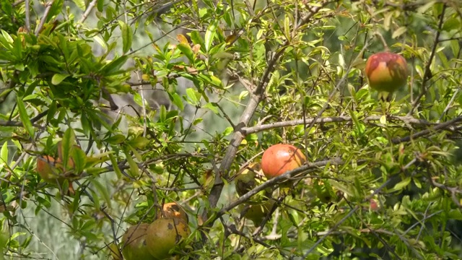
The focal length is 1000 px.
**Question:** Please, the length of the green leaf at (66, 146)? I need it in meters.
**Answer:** 0.06 metres.

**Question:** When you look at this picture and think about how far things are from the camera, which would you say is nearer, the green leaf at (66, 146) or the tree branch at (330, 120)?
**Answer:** The green leaf.

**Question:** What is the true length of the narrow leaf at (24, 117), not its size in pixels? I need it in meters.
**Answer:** 0.07 metres.

